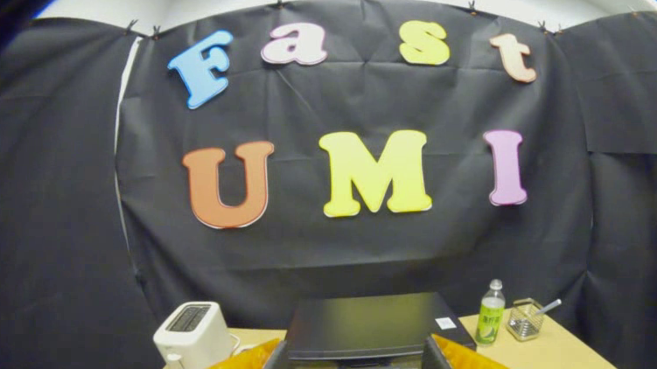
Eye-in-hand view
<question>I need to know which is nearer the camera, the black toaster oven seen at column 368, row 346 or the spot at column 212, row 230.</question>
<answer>black toaster oven seen at column 368, row 346</answer>
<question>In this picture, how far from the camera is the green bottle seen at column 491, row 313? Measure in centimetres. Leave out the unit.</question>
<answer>52.0</answer>
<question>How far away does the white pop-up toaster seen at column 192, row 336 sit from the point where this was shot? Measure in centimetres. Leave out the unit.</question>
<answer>46.0</answer>
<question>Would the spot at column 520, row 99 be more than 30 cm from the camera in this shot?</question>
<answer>Yes</answer>
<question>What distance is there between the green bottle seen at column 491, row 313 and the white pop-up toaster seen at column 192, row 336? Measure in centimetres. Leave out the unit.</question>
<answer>67.3</answer>
